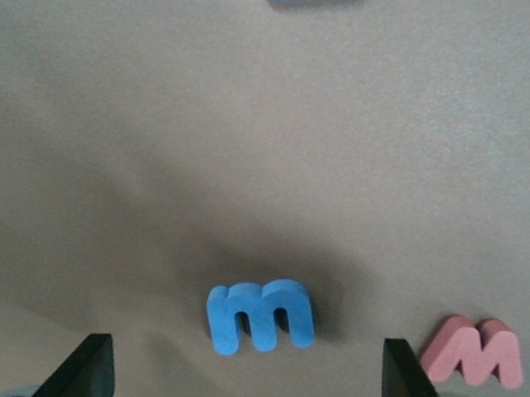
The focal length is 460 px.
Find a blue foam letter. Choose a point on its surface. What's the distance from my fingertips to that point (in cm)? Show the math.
Where the fingertips would meet: at (249, 360), depth: about 16.4 cm
Blue foam letter: at (254, 300), depth: about 16.0 cm
Forward = object depth - fingertip depth = 16.0 - 16.4 = -0.4 cm
Right of the fingertips: about 0.2 cm
Down from the fingertips: about -2.3 cm
Total distance = sqrt(forward^2 + right^2 + down^2) = sqrt((-0.4)^2 + 0.2^2 + (-2.3)^2) = 2.3 cm
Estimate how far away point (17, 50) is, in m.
0.145
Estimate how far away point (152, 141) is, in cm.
15.2
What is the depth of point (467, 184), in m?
0.156
